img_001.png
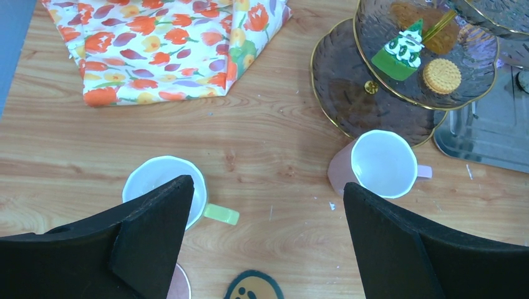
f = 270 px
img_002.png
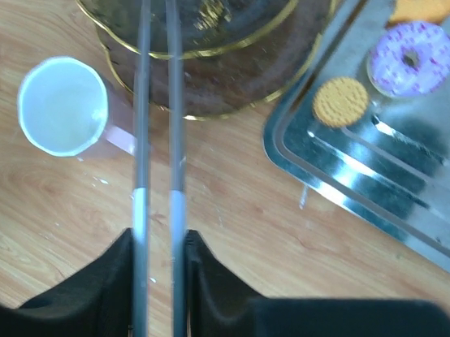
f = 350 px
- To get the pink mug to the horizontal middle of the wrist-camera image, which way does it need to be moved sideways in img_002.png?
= right
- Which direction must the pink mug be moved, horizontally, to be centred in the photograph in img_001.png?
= left
